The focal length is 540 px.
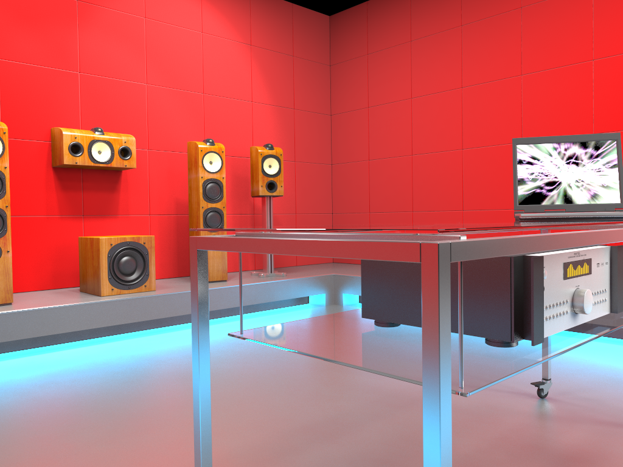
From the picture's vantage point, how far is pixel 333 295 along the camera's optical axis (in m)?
4.40

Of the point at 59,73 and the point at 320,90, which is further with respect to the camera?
the point at 320,90

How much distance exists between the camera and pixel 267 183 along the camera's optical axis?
4.24 meters

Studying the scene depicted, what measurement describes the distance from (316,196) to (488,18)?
7.18 ft

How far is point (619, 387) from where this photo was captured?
2.20 meters

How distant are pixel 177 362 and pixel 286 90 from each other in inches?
124

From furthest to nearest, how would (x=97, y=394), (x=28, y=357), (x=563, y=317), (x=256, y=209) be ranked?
(x=256, y=209) → (x=28, y=357) → (x=97, y=394) → (x=563, y=317)

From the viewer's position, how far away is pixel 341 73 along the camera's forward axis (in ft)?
17.6

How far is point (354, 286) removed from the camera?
13.9ft

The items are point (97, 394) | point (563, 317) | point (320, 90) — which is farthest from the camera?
point (320, 90)

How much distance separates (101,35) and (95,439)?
10.1 ft

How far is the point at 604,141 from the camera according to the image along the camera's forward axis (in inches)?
70.8

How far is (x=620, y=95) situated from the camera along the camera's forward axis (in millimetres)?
3543

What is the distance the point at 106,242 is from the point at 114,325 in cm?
52

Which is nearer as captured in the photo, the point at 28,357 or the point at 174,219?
the point at 28,357

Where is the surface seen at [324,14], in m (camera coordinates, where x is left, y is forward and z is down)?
(-0.13, 5.42, -2.20)

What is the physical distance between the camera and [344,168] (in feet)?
17.6

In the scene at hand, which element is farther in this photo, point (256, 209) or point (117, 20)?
point (256, 209)

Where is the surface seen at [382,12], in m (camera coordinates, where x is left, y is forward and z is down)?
(-0.65, 4.96, -2.03)

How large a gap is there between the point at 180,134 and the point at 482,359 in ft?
12.6

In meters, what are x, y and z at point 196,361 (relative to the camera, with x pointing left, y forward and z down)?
(0.22, 1.01, 0.24)

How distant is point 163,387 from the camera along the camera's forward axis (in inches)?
90.1

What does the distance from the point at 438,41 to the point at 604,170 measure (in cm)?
310
